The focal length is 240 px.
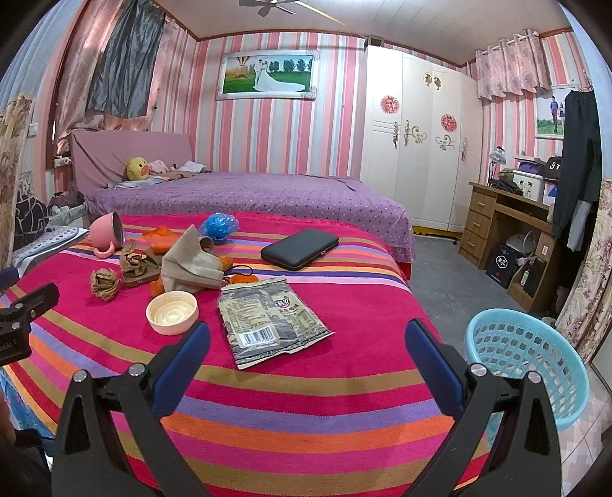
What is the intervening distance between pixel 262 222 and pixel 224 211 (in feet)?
2.248

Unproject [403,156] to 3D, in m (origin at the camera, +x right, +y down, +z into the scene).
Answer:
(1.050, -1.026, 2.266)

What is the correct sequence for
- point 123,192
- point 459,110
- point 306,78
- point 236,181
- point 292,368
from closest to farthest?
1. point 292,368
2. point 123,192
3. point 236,181
4. point 459,110
5. point 306,78

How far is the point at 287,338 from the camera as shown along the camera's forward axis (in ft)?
0.712

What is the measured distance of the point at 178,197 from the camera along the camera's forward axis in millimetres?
1146

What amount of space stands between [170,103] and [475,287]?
3746 millimetres

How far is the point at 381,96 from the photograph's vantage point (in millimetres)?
2038

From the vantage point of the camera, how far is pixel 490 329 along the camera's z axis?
290 millimetres

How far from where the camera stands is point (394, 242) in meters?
1.118

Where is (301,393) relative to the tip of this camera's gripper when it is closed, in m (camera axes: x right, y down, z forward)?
(-0.005, 0.081, 0.040)

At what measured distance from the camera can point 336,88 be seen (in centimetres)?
252.3

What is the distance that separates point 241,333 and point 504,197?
2191 mm

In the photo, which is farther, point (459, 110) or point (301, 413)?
point (459, 110)

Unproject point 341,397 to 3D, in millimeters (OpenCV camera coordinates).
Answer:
(29, 120, 166)

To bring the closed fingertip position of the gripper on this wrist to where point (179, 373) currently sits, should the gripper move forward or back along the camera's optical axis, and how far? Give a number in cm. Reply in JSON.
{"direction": "back", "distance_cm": 5.4}

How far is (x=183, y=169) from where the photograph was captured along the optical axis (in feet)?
8.248

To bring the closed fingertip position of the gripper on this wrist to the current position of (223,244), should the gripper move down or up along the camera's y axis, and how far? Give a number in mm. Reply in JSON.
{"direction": "up", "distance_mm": 48}

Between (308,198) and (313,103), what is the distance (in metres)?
2.204

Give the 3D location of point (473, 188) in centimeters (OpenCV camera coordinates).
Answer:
(162.9, -60.9, 182.7)

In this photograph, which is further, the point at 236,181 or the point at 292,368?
the point at 236,181

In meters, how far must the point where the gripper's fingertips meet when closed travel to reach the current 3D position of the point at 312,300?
0.167

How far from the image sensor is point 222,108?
2624 millimetres

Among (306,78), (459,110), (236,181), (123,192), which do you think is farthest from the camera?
(306,78)

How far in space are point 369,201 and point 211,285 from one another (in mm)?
1057

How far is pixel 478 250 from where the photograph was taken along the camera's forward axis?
175.9 cm

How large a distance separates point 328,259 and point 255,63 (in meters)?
3.283

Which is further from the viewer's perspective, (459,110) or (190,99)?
(190,99)
